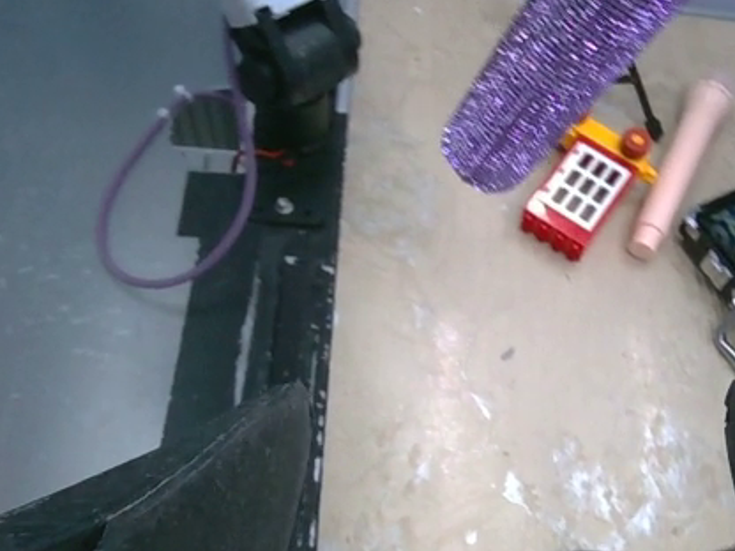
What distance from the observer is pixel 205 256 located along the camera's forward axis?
2.144 feet

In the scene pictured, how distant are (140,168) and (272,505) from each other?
0.61 meters

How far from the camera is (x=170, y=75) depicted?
0.75 m

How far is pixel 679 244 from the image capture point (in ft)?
2.20

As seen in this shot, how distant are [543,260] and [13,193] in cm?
43.5

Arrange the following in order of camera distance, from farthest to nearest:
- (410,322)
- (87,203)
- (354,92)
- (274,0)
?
(354,92)
(87,203)
(410,322)
(274,0)

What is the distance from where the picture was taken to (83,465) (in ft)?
1.86

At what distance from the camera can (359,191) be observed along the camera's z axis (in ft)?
2.31

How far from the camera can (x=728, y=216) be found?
25.12 inches

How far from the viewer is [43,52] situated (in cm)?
76.1

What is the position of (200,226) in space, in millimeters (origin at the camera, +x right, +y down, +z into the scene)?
(-131, -39, 668)

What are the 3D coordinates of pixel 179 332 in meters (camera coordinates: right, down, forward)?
(-0.138, 0.044, 0.619)

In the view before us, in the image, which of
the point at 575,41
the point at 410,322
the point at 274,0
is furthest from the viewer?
the point at 410,322

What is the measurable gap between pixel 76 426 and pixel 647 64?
2.085 ft

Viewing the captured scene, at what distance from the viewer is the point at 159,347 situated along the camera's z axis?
2.011ft

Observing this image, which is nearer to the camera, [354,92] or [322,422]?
[322,422]

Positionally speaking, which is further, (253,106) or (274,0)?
(253,106)

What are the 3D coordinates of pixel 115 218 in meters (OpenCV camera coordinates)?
(-0.197, -0.045, 0.672)

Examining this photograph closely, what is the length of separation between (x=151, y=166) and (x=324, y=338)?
0.711 ft

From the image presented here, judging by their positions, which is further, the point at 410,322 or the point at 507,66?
the point at 410,322

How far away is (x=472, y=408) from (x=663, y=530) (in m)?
0.17

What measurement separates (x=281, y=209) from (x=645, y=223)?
0.32 metres

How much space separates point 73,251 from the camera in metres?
0.66
